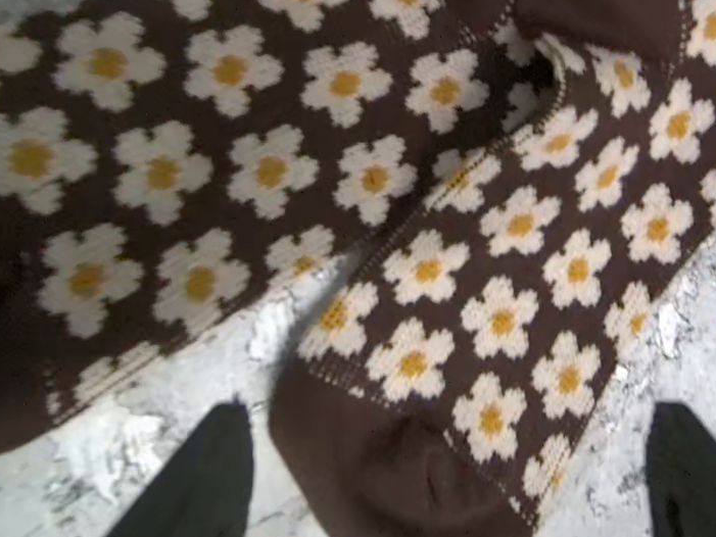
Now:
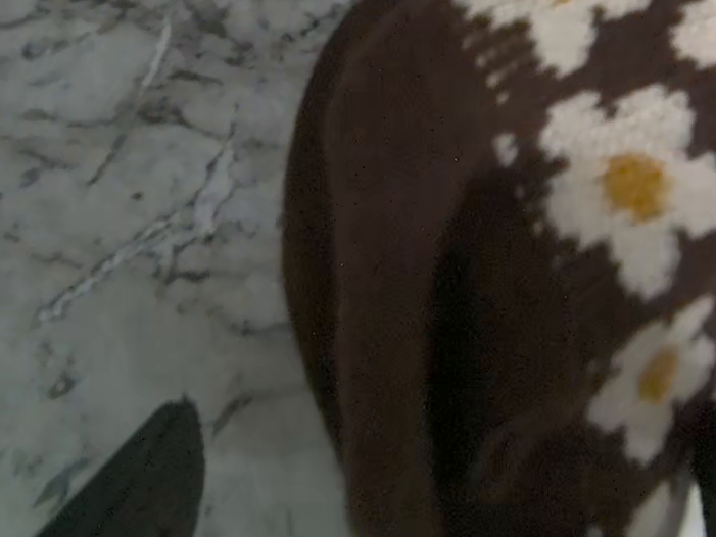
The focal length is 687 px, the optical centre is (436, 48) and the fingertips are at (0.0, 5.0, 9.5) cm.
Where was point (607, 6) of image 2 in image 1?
[6, 69]
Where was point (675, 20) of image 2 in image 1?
[54, 70]
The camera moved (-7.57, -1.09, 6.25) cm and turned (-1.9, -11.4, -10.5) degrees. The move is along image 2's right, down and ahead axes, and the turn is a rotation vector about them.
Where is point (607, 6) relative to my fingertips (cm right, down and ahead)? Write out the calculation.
Match in image 1: (6, 69)
Lens distortion: small
With the camera's turn undone = (6, 69) rotated by (1.9, 11.4, 10.5) degrees = (181, -14)
Shift in x = 181 − 607 = -426 px
Pixels from centre = 181 − 436 = -255 px
Depth = (focal length × move right − pixels from centre × move ahead) / shift = (687 × (-7.57) − (-255) × 6.25) / (-426) = (-5200.59 − (-1593.75)) / (-426) = -3606.84 / (-426) = 8.5 cm
Right of the camera = (x − centre x) × depth / focal length = (607 − 436) × 8.5 / 687 = 2.1 cm
Down from the camera = (y − centre y) × depth / focal length = (6 − 48) × 8.5 / 687 = -0.5 cm
Offset = (right, down, depth) − fingertips = (2.1, -0.5, 8.5) − (0.0, 5.0, 9.5) = (2.1, -5.5, -1.0) cm
Between the fingers? no
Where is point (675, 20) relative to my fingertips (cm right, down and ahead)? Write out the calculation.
Match in image 1: (54, 70)
Lens distortion: small
With the camera's turn undone = (54, 70) rotated by (1.9, 11.4, 10.5) degrees = (220, -6)
Shift in x = 220 − 675 = -455 px
Pixels from centre = 220 − 436 = -216 px
Depth = (focal length × move right − pixels from centre × move ahead) / shift = (687 × (-7.57) − (-216) × 6.25) / (-455) = (-5200.59 − (-1350)) / (-455) = -3850.59 / (-455) = 8.5 cm
Right of the camera = (x − centre x) × depth / focal length = (675 − 436) × 8.5 / 687 = 3.0 cm
Down from the camera = (y − centre y) × depth / focal length = (20 − 48) × 8.5 / 687 = -0.3 cm
Offset = (right, down, depth) − fingertips = (3.0, -0.3, 8.5) − (0.0, 5.0, 9.5) = (3.0, -5.3, -1.0) cm
Between the fingers? no
